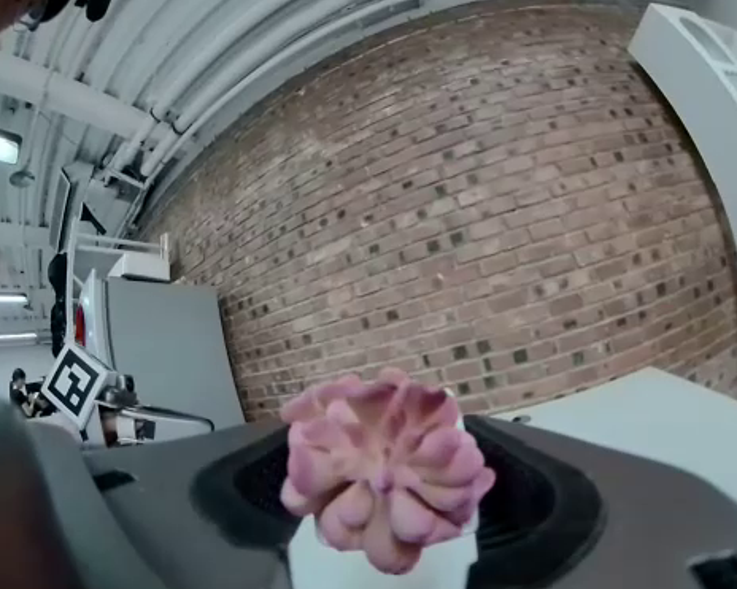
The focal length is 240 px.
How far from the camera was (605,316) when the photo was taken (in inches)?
20.66

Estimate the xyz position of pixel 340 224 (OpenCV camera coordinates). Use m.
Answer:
(-0.107, -0.263, 0.888)

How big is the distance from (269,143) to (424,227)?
0.944 metres

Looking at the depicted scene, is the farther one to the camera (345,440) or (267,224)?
(267,224)

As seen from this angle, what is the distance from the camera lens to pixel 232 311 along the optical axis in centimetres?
112.1

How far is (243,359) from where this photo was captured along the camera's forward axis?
108.5 cm

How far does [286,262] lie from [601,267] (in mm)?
1142

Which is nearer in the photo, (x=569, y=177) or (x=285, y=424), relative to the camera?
(x=285, y=424)

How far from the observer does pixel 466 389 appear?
693 millimetres

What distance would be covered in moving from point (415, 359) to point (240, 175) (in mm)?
1259

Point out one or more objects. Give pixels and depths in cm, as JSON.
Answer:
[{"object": "flowers", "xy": [386, 464], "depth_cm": 6.4}]

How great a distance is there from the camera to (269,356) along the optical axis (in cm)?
101.6

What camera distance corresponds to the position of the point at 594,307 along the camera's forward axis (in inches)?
21.33

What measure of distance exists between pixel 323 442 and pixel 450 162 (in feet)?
2.886

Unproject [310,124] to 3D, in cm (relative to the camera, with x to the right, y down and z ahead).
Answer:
(-28.5, -78.6, 98.1)

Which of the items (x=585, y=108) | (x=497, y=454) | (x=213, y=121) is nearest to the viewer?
(x=497, y=454)

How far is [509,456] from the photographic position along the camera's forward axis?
0.056 m

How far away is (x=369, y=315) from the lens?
0.831 metres
